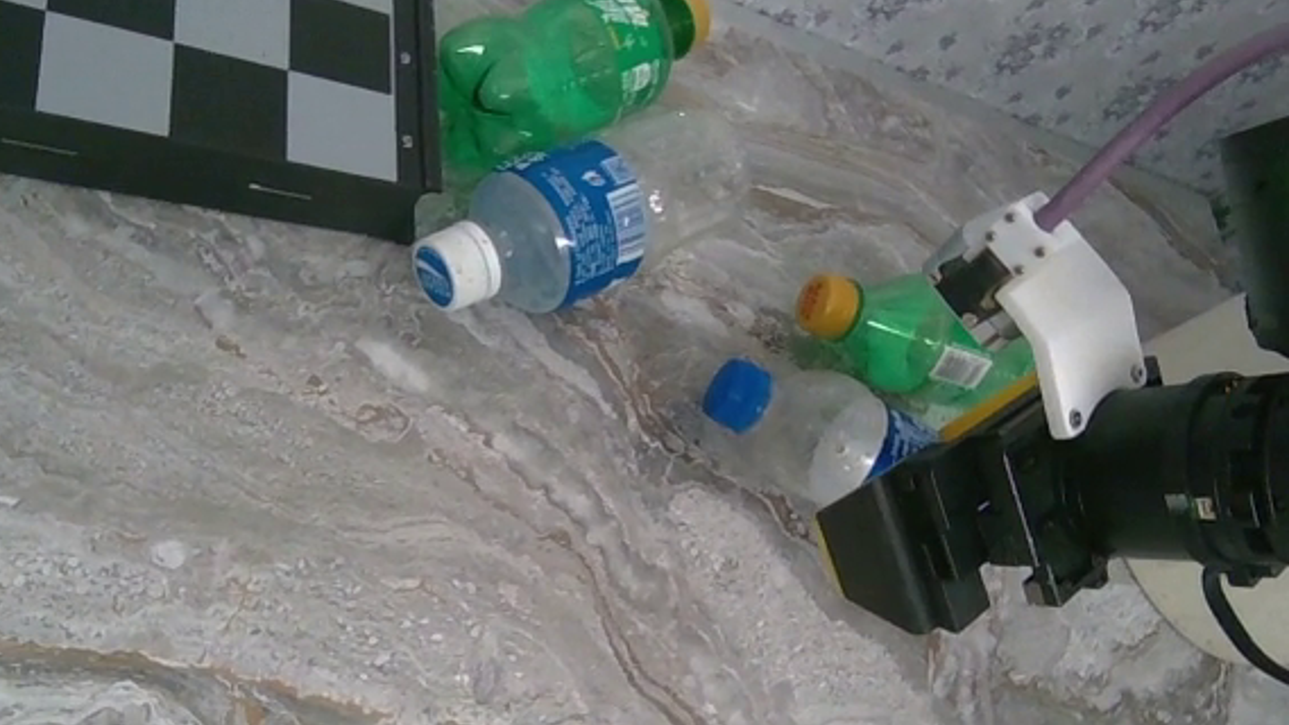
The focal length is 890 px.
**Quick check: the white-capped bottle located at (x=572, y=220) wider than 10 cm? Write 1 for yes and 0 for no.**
0

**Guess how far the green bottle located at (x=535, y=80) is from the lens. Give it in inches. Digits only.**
14.6

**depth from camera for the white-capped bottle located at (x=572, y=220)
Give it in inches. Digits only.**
13.5

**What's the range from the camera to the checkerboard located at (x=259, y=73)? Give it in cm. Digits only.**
32.7

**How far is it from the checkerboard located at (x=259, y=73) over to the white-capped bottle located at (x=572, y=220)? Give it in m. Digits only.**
0.127

